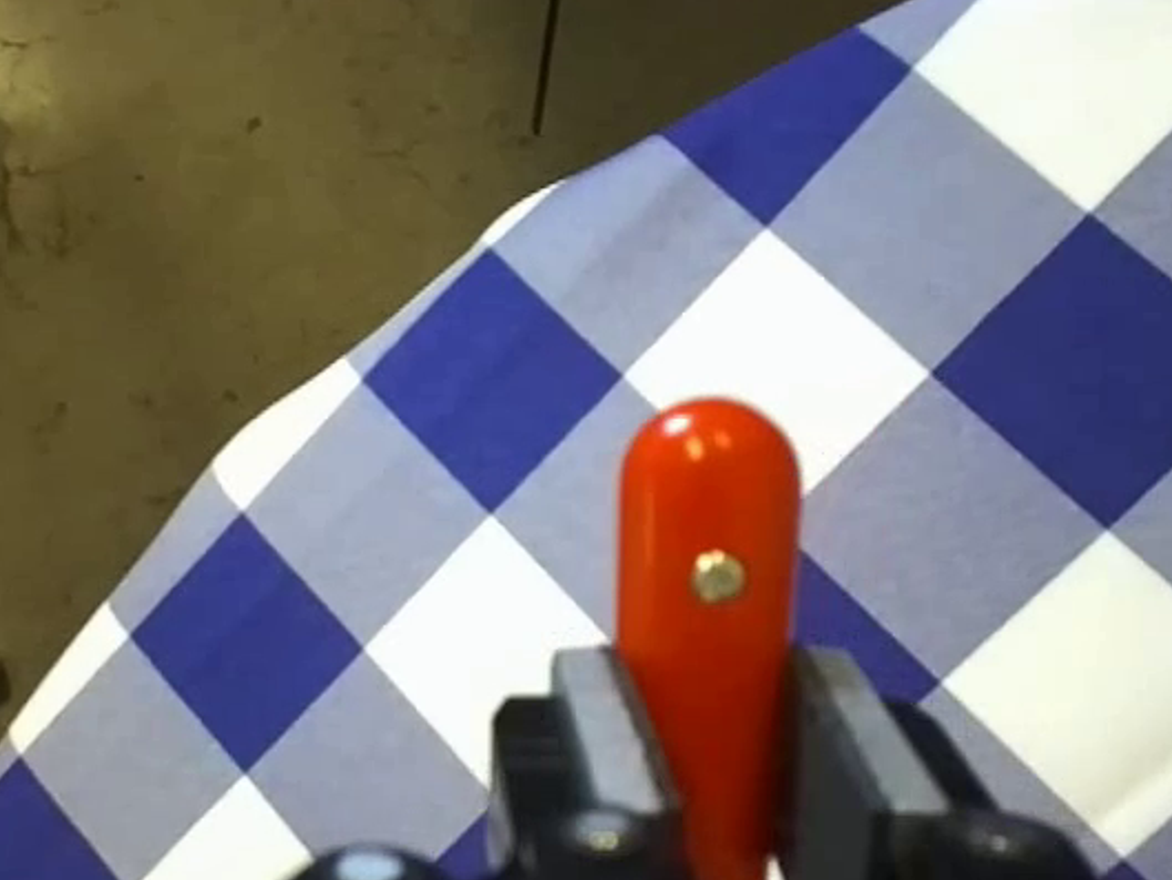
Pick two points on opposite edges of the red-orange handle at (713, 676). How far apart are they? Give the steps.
Real span ≈ 1.5 cm
Edge pixels: (632, 674), (781, 678)
Span in the image = sqrt((781 - 632)^2 + (678 - 674)^2) = 149 px
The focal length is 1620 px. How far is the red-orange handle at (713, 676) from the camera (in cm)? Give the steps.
Depth = focal length * real span / span in the image = 1620 * 1.5 / 149 = 16.3 cm
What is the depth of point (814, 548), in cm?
32.3
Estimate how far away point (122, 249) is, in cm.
128.9
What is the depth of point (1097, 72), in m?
0.306
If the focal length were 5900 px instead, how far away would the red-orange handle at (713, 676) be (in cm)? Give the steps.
Depth = focal length * real span / span in the image = 5900 * 1.5 / 149 = 59.4 cm
